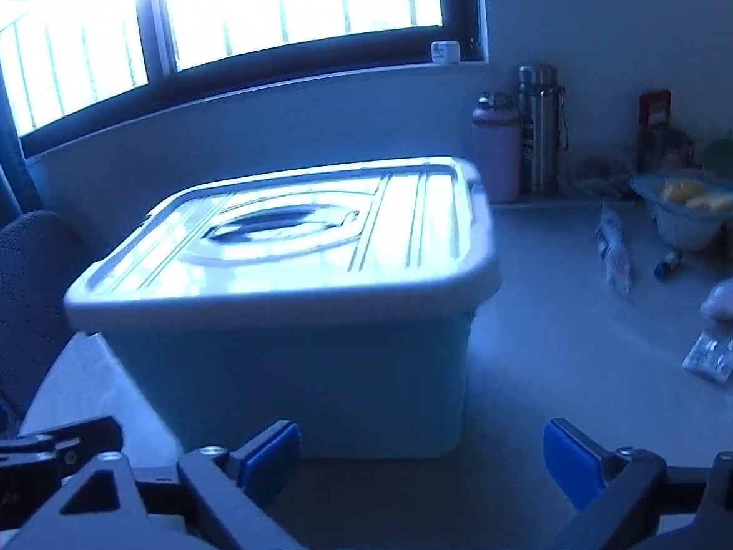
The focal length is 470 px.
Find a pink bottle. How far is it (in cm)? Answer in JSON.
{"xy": [497, 118], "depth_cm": 69.8}
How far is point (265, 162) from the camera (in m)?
0.86
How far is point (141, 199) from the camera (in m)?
0.90
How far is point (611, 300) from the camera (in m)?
0.53
